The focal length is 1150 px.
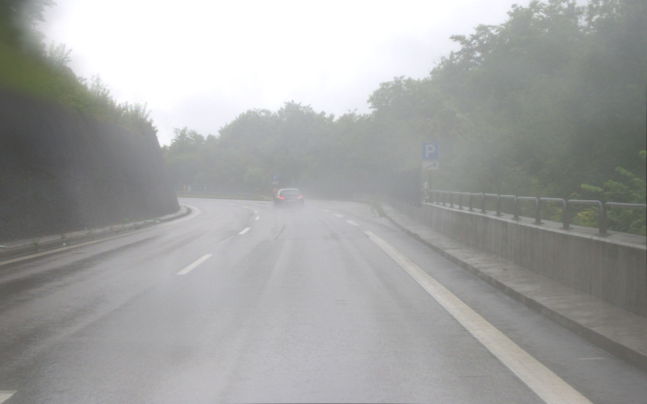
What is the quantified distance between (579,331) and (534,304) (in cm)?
243

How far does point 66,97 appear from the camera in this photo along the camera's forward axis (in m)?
44.6

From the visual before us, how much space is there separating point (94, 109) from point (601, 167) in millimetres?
22146

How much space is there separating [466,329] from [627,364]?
2879 cm

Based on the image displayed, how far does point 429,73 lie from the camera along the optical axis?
38.4 meters

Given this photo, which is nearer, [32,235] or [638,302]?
[638,302]

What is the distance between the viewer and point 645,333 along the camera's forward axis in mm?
10838

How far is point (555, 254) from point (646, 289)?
471 centimetres

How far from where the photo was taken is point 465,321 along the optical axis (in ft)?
126

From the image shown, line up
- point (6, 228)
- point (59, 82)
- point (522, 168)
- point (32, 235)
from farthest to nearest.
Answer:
point (59, 82) → point (522, 168) → point (32, 235) → point (6, 228)

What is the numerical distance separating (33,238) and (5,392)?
23288mm

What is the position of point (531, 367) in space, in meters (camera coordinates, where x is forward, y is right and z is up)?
(9.68, 1.76, -1.41)

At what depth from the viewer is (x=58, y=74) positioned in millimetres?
47573

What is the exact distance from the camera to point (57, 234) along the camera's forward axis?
33.8m

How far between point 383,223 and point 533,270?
68.7 feet

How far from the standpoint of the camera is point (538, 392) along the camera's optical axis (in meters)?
8.57

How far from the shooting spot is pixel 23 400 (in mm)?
8241

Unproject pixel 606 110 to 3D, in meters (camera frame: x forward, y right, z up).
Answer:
(28.47, 7.03, 2.13)

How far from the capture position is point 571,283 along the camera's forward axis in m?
15.3

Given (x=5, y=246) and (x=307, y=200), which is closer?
(x=5, y=246)

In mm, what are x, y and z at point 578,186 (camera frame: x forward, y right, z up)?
(33998, 7564, 326)

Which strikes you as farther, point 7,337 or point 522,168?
point 522,168

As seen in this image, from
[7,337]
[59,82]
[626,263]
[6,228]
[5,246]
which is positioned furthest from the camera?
[59,82]
